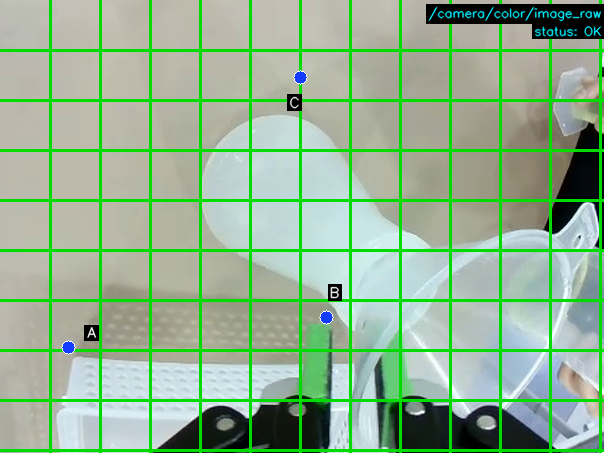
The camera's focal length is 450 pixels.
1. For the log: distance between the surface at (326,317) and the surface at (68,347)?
0.217 m
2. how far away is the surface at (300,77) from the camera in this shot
0.305 m
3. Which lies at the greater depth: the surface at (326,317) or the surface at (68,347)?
the surface at (326,317)
